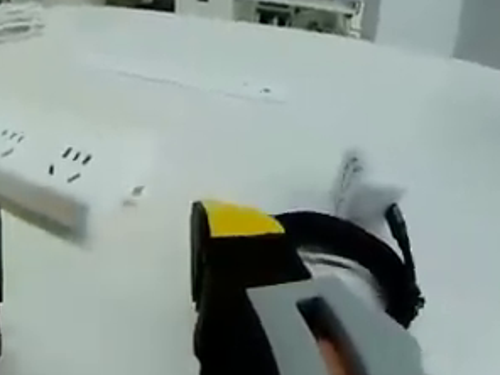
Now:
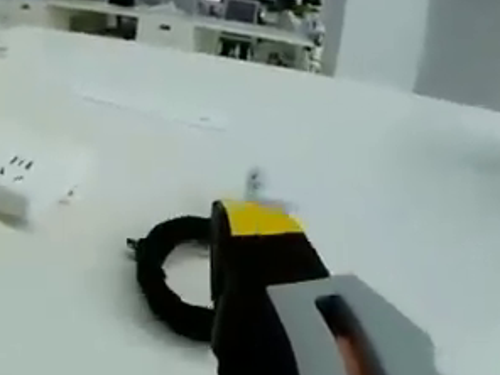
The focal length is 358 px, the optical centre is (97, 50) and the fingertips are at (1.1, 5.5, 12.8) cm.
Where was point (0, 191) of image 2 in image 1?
[41, 192]
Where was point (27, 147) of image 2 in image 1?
[80, 138]
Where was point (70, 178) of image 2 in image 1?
[131, 172]
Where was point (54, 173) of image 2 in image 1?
[111, 167]
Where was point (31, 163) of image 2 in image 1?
[89, 156]
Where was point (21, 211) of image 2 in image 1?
[76, 215]
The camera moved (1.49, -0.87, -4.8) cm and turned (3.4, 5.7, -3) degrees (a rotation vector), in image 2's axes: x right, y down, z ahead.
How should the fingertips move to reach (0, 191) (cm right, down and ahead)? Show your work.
In image 1: (41, 192)
Lens distortion: too large to triangulate
Depth by eye ≈ 21.3 cm
Right of the camera ≈ -6.3 cm
Down from the camera ≈ 9.2 cm
Offset = (right, down, depth) - fingertips = (-6.3, 9.2, 21.3) - (1.1, 5.5, 12.8) = (-7.4, 3.7, 8.5) cm
Would closing now pinch that exact spot? no
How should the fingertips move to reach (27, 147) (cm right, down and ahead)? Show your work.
In image 1: (80, 138)
Lens distortion: too large to triangulate
Depth by eye ≈ 25.4 cm
Right of the camera ≈ -5.1 cm
Down from the camera ≈ 7.2 cm
Offset = (right, down, depth) - fingertips = (-5.1, 7.2, 25.4) - (1.1, 5.5, 12.8) = (-6.2, 1.7, 12.6) cm
Would closing now pinch that exact spot? no
